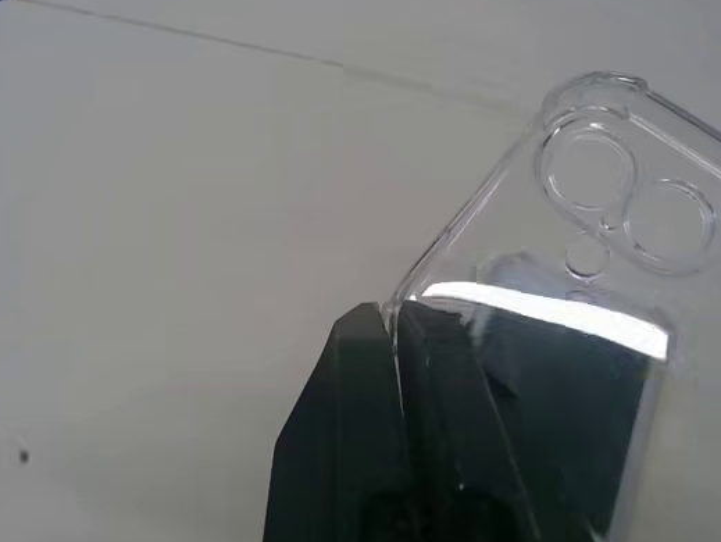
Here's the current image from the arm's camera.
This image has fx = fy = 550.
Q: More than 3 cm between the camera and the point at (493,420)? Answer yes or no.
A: yes
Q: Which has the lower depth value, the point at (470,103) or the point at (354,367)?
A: point at (354,367)
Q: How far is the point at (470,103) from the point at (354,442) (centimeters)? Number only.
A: 21.9
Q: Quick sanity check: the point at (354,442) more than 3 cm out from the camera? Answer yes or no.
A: yes
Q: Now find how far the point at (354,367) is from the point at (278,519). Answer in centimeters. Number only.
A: 2.1
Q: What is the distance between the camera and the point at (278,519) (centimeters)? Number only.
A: 5.8
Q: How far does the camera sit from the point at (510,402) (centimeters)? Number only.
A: 6.7
